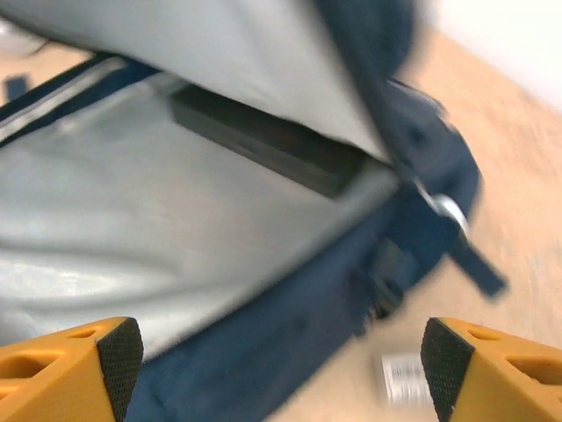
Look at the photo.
The camera sees the point at column 324, row 98 at a depth of 19.4 cm.
The camera sees the point at column 125, row 144 at a depth of 32.0 cm.
The camera sees the point at column 252, row 37 at a depth of 18.6 cm.
The camera sees the point at column 316, row 68 at a depth of 17.8 cm.
The camera sees the point at column 387, row 212 at a depth of 27.4 cm.
The camera sees the point at column 32, row 112 at a depth of 26.2 cm.
